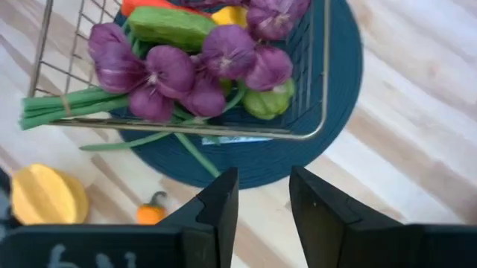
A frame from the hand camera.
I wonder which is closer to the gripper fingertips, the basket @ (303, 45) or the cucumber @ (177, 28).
the cucumber
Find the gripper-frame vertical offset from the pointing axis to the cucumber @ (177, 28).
2.9 inches up
